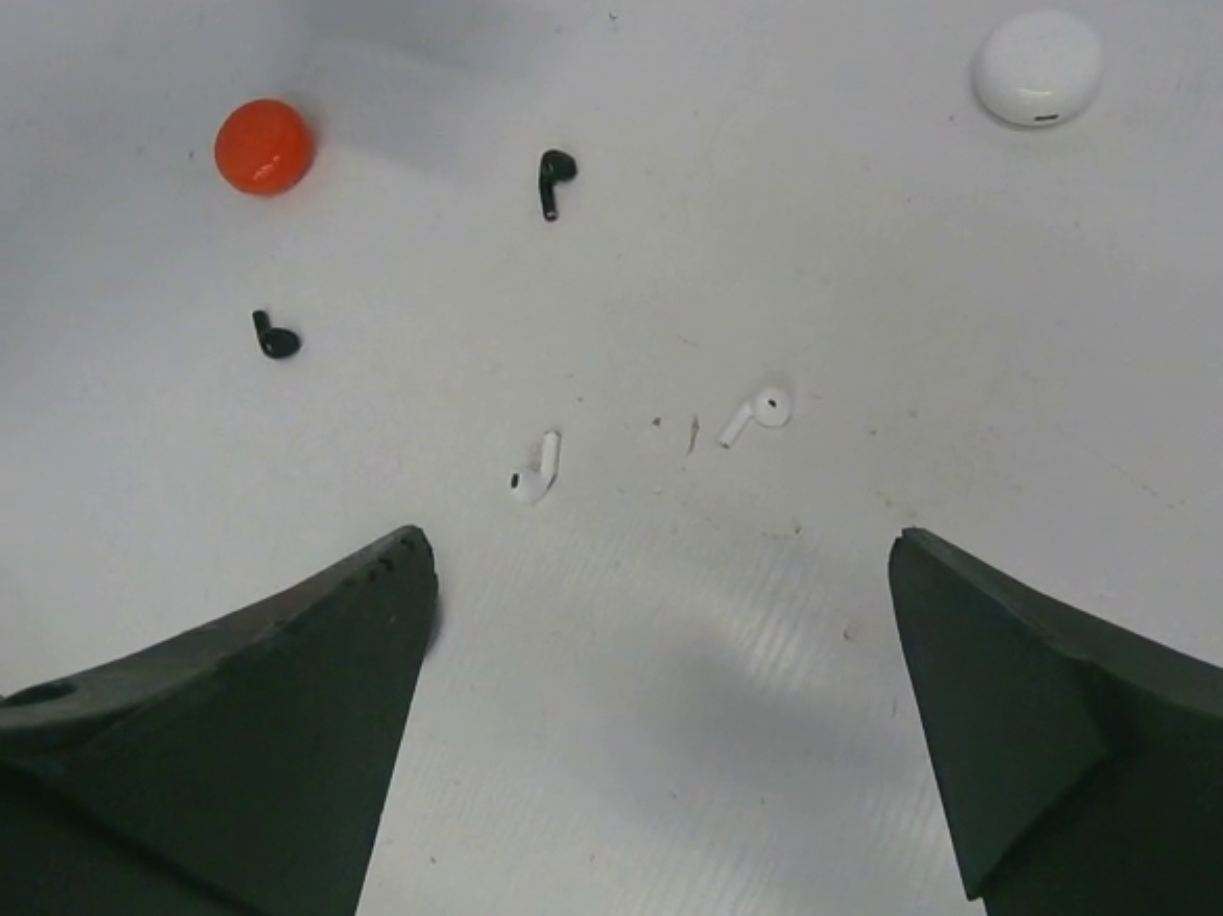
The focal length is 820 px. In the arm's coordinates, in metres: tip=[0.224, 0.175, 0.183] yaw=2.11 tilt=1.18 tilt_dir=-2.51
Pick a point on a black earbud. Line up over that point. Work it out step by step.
Black earbud: at (558, 167)
Where the gripper would land: (762, 619)
Error right in the image ~ -0.087 m
Error up in the image ~ 0.203 m
Image right, in the arm's axes = (cos(yaw), sin(yaw)) = (cos(2.11), sin(2.11)) = (-0.513, 0.858)
Image up, in the arm's axes = (-sin(yaw), cos(yaw)) = (-0.858, -0.513)
Move = error right * image right + error up * image up = -0.087 * (-0.513, 0.858) + 0.203 * (-0.858, -0.513) = (-0.130, -0.179) m
New position = tip + move = (0.224, 0.175) + (-0.130, -0.179) = (0.094, -0.004) m
Length of the move = sqrt((-0.130)**2 + (-0.179)**2) = 0.221 m
Lined up before the move (within 0.02 m)? 0.221 >= 0.02, so no
